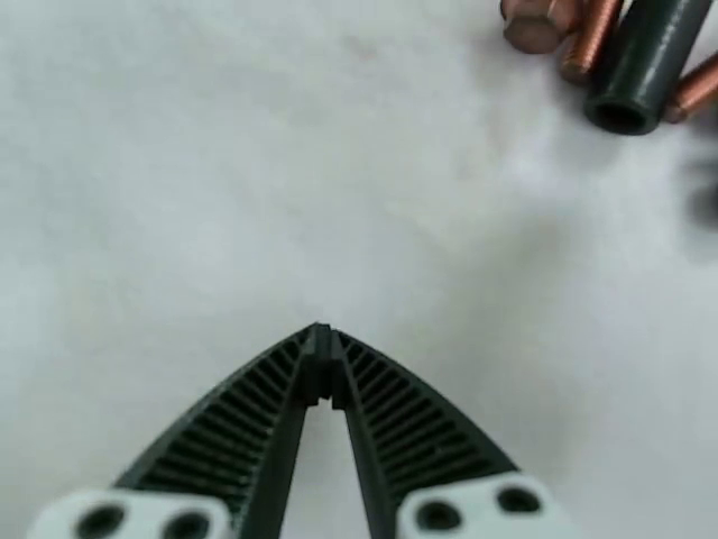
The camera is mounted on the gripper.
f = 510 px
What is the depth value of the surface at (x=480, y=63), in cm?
13.9 centimeters
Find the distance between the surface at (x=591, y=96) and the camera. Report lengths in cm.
13.1 centimeters
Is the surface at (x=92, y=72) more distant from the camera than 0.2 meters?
no
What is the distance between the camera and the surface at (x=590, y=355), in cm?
13.0 centimeters
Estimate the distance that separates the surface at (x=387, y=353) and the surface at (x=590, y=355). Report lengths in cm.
5.2 centimeters
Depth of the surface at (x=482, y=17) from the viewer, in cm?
14.0 centimeters
